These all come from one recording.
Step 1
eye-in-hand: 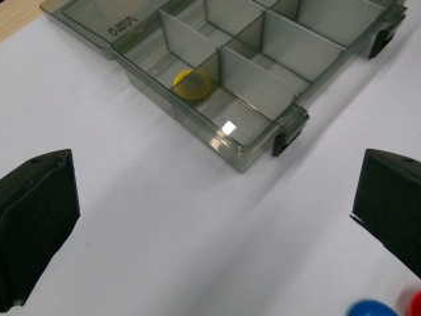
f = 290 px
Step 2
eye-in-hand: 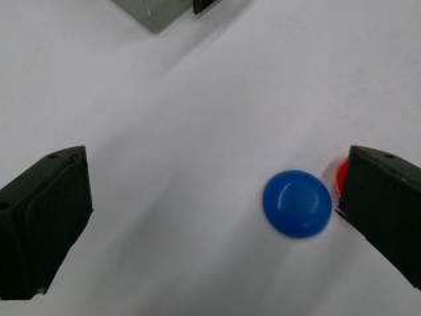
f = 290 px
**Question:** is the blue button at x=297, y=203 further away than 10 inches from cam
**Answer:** no

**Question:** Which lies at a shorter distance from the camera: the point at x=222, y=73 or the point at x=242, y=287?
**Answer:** The point at x=242, y=287, I think.

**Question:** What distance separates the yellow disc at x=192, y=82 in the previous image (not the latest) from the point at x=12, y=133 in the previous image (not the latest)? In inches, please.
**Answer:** ~6.2 inches

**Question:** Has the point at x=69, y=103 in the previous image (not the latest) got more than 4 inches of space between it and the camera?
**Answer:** yes

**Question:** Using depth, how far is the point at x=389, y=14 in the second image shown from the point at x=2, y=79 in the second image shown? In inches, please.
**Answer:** Roughly 8.4 inches in a straight line.

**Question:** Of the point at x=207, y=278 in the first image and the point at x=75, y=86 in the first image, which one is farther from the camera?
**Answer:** I think the point at x=75, y=86 in the first image.

